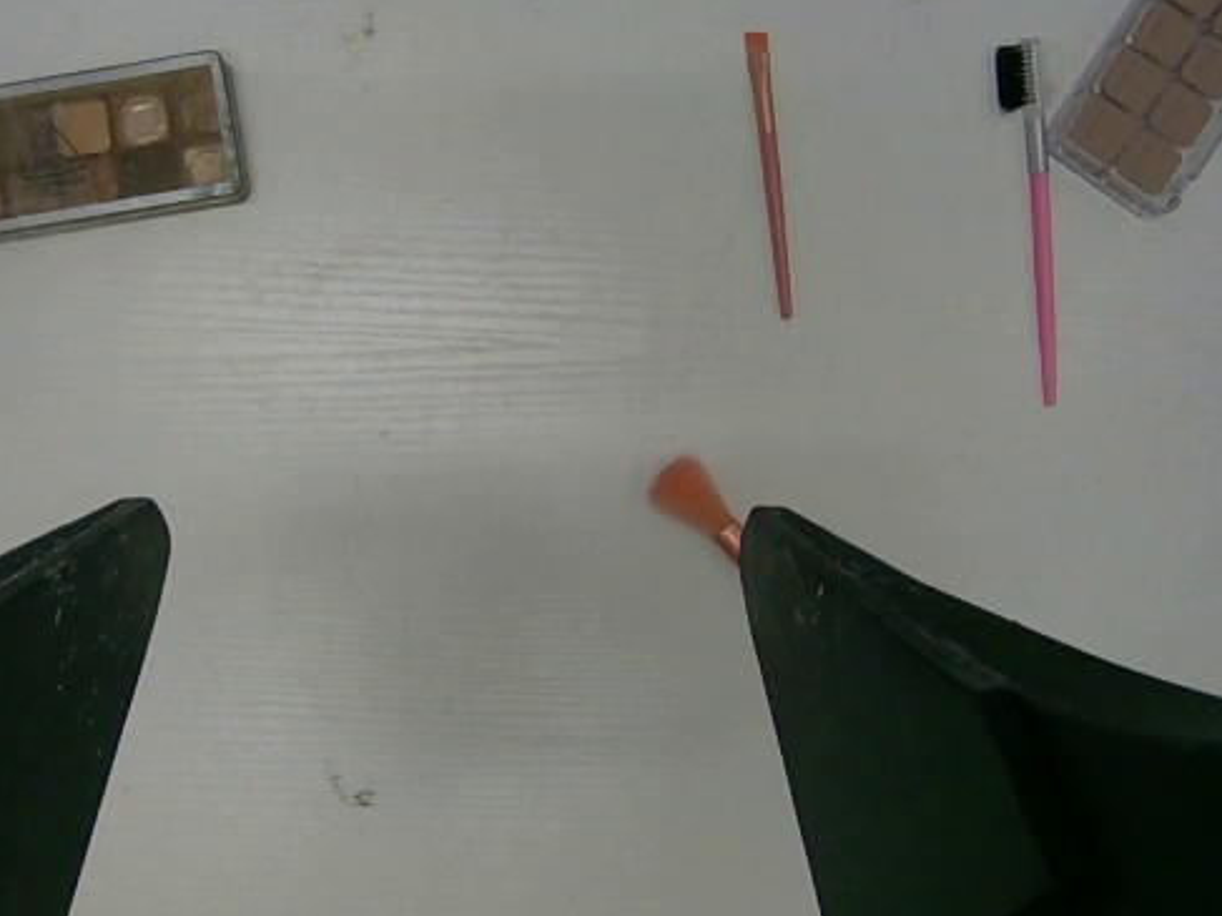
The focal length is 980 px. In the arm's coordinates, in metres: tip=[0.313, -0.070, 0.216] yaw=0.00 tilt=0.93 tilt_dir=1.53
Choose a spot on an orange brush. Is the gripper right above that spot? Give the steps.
Orange brush: pixel (696, 505)
Going straight down, the gripper lands at: (446, 483)
Gap right in the image ≈ 0.088 m
Gap up in the image ≈ -0.007 m
Image right, in the arm's axes = (cos(yaw), sin(yaw)) = (cos(0.00), sin(0.00)) = (1.000, 0.000)
Image up, in the arm's axes = (-sin(yaw), cos(yaw)) = (0.000, 1.000)
Move = gap right × image right + gap up × image up = 0.088 × (1.000, 0.000) + (-0.007) × (0.000, 1.000) = (0.088, -0.007) m
Goal = tip + move = (0.313, -0.070) + (0.088, -0.007) = (0.401, -0.077) m
Distance to move = √(0.088² + (-0.007)²) = 0.088 m
Lined up (within 0.02 m)? 0.088 ≥ 0.02, so no
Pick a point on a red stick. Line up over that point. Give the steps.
Red stick: pixel (771, 176)
Going straight down, the gripper lands at: (446, 483)
Gap right in the image ≈ 0.116 m
Gap up in the image ≈ 0.110 m
Image right, in the arm's axes = (cos(yaw), sin(yaw)) = (cos(0.00), sin(0.00)) = (1.000, 0.000)
Image up, in the arm's axes = (-sin(yaw), cos(yaw)) = (0.000, 1.000)
Move = gap right × image right + gap up × image up = 0.116 × (1.000, 0.000) + 0.110 × (0.000, 1.000) = (0.116, 0.110) m
Goal = tip + move = (0.313, -0.070) + (0.116, 0.110) = (0.429, 0.040) m
Distance to move = √(0.116² + 0.110²) = 0.160 m
Lined up before the move (within 0.02 m)? 0.160 ≥ 0.02, so no
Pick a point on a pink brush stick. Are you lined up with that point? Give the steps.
Pink brush stick: pixel (1040, 232)
Going straight down, the gripper lands at: (446, 483)
Gap right in the image ≈ 0.214 m
Gap up in the image ≈ 0.091 m
Image right, in the arm's axes = (cos(yaw), sin(yaw)) = (cos(0.00), sin(0.00)) = (1.000, 0.000)
Image up, in the arm's axes = (-sin(yaw), cos(yaw)) = (0.000, 1.000)
Move = gap right × image right + gap up × image up = 0.214 × (1.000, 0.000) + 0.091 × (0.000, 1.000) = (0.214, 0.091) m
Goal = tip + move = (0.313, -0.070) + (0.214, 0.091) = (0.527, 0.021) m
Distance to move = √(0.214² + 0.091²) = 0.233 m
Lined up (within 0.02 m)? 0.233 ≥ 0.02, so no
